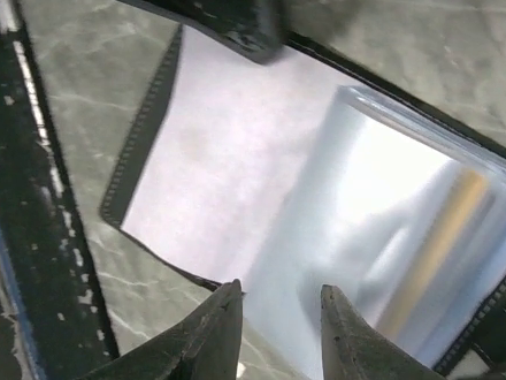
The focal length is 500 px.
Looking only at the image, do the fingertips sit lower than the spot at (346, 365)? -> no
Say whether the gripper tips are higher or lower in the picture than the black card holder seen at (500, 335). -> higher
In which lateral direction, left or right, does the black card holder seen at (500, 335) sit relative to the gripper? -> right
